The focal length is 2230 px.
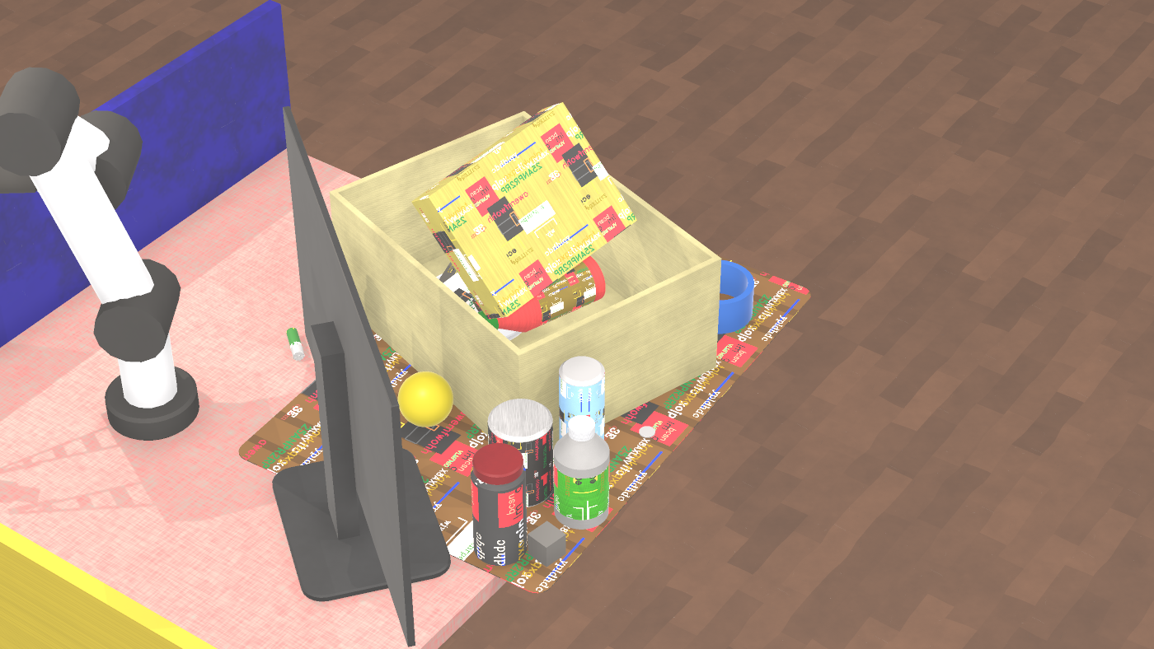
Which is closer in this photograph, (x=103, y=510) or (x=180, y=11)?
(x=103, y=510)

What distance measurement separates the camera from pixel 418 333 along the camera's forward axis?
2.721 metres

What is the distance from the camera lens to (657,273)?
278.3 centimetres

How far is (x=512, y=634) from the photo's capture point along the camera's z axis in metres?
3.257

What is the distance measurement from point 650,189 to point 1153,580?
1.243 m

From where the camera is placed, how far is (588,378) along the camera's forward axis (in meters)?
2.548

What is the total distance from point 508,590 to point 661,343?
77.7cm

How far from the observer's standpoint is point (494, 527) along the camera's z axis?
8.061 feet

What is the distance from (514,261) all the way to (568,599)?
0.820 meters

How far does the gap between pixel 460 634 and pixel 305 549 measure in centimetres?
78.6

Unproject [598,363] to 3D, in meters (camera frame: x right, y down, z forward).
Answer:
(0.024, 0.045, 2.569)

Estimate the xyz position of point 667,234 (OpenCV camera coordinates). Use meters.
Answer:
(0.111, -0.111, 2.729)

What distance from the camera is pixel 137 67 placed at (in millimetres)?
4452

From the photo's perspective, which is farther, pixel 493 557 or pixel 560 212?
pixel 560 212

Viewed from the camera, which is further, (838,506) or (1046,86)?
(1046,86)

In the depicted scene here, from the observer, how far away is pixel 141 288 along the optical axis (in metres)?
2.565

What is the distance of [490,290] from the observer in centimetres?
263.9
